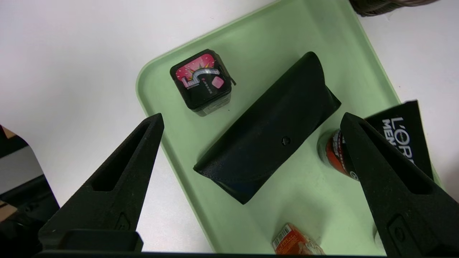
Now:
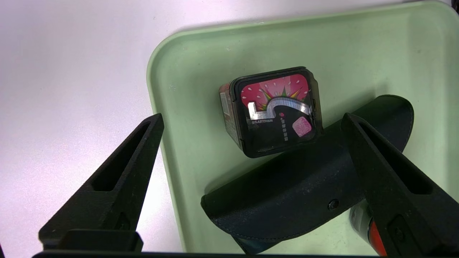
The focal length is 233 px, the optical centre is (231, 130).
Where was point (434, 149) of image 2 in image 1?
[368, 83]
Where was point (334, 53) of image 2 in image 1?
[258, 41]
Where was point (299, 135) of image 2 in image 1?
[218, 87]
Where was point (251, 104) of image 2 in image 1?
[183, 78]
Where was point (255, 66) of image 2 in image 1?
hidden
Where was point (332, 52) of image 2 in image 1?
[257, 40]
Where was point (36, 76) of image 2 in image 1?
[74, 117]
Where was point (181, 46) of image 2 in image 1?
[155, 70]
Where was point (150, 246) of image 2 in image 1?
[170, 215]
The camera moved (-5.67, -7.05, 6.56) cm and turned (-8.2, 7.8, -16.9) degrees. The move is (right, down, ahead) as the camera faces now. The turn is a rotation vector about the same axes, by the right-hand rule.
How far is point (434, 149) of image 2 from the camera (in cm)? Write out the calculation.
Same point in image 1: (368, 83)
Lens distortion: small
Corrected for the turn = (368, 83) rotated by (8.2, -7.8, 16.9) degrees = (343, 88)
Parallax in x = 343 - 434 = -91 px
Pixels from centre = 343 - 231 = 112 px
Depth = (focal length * move right - pixels from centre * move ahead) / parallax = (233 * (-5.67) - 112 * 6.56) / (-91) = (-1321.11 - 734.72) / (-91) = -2055.83 / (-91) = 22.6 cm
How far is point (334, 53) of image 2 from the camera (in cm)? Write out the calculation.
Same point in image 1: (258, 41)
Lens distortion: small
Corrected for the turn = (258, 41) rotated by (8.2, -7.8, 16.9) degrees = (258, 10)
Parallax in x = 258 - 334 = -76 px
Pixels from centre = 258 - 231 = 27 px
Depth = (focal length * move right - pixels from centre * move ahead) / parallax = (233 * (-5.67) - 27 * 6.56) / (-76) = (-1321.11 - 177.12) / (-76) = -1498.23 / (-76) = 19.7 cm
